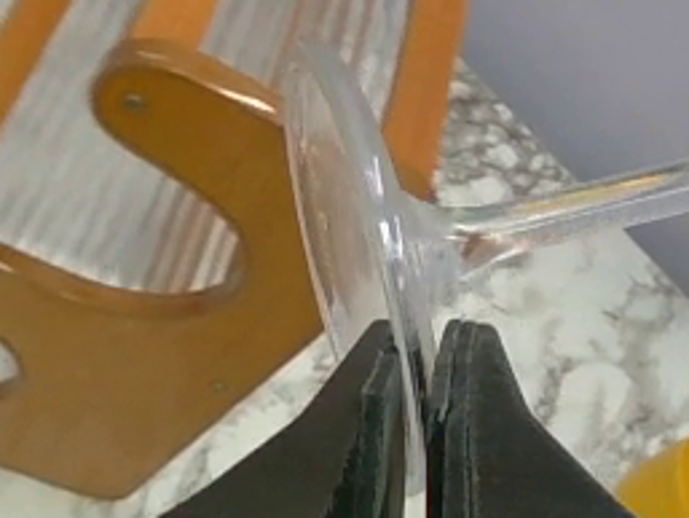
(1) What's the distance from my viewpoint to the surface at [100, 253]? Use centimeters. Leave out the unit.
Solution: 61.1
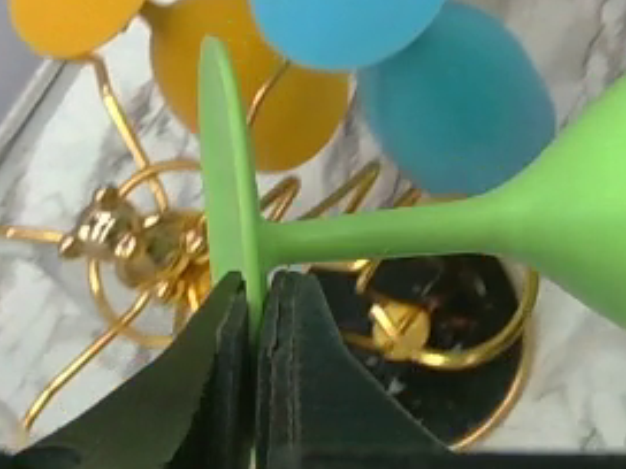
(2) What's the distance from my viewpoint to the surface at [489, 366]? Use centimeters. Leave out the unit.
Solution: 53.9
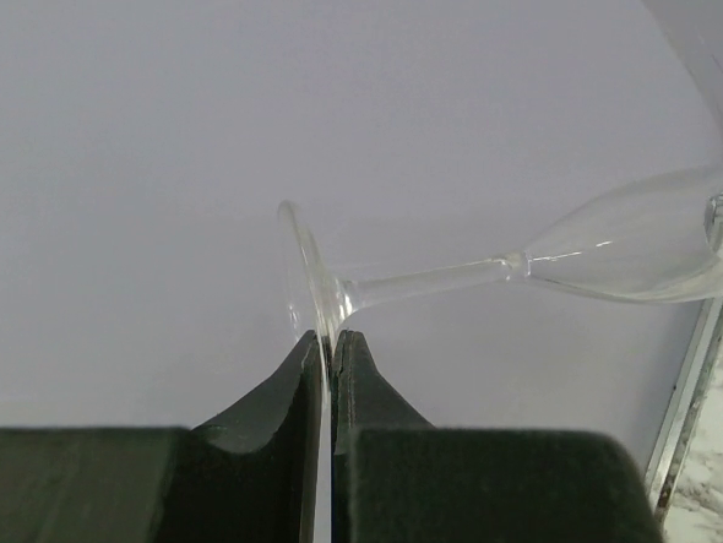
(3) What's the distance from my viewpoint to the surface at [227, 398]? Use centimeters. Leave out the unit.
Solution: 26.0
